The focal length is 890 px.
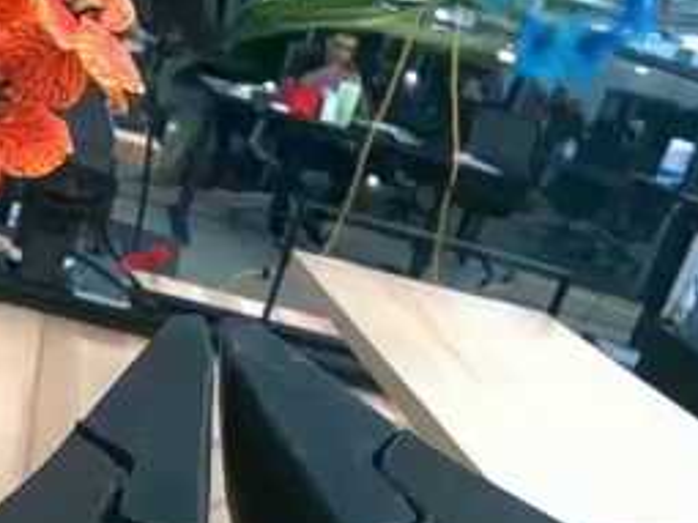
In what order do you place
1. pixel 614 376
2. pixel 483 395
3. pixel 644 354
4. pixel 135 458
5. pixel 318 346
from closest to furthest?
1. pixel 135 458
2. pixel 483 395
3. pixel 614 376
4. pixel 318 346
5. pixel 644 354

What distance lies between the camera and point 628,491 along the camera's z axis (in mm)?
400

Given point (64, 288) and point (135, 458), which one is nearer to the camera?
point (135, 458)

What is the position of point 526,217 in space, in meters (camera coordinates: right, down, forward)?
(0.803, -0.213, 4.472)

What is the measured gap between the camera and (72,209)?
2.377 ft

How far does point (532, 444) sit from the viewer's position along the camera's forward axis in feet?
1.352

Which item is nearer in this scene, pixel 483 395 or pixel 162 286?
pixel 483 395

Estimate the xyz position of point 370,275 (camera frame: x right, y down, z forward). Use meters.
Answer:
(0.012, 0.008, 0.604)

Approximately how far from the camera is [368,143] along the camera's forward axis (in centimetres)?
395.0

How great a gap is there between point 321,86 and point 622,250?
5.698 feet

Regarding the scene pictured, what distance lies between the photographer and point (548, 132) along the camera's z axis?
447.4 cm

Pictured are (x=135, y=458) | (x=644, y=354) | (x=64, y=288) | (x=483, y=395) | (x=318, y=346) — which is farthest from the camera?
(x=644, y=354)

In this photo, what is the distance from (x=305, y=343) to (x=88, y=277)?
0.665 ft

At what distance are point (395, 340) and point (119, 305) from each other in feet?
1.092

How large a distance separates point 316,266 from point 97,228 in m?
0.264

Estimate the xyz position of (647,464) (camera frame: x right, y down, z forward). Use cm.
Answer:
(12.9, 8.9, 44.1)

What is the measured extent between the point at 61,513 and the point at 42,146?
10.0 cm

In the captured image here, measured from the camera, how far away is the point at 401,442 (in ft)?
0.253

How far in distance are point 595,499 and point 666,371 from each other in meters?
3.604

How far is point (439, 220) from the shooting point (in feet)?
13.743

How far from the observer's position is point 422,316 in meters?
0.551

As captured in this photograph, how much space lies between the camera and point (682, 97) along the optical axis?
15.058 ft

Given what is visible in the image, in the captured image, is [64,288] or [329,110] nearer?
[64,288]
